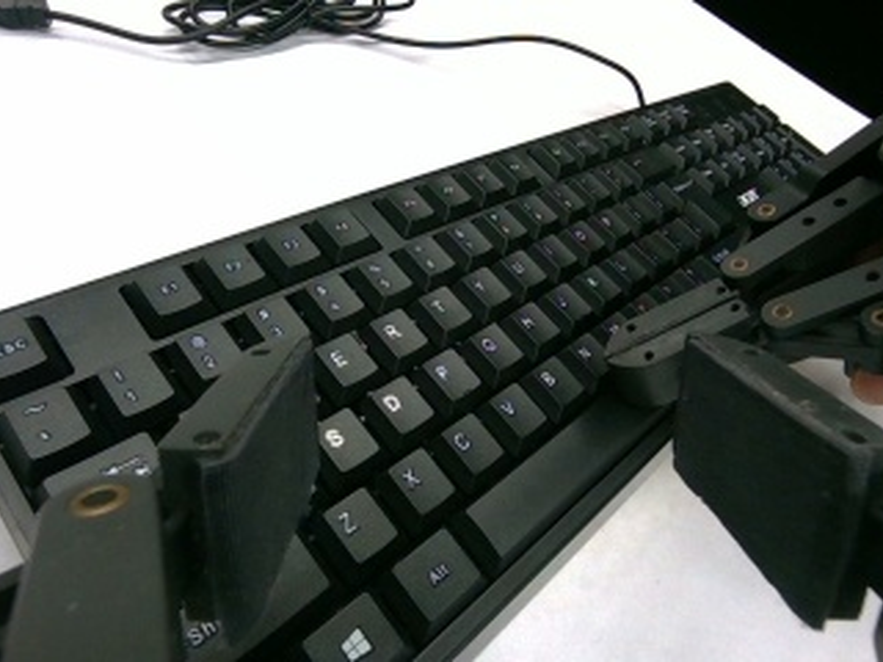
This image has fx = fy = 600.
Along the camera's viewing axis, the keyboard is 20 centimeters out.
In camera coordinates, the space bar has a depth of 15 centimeters.
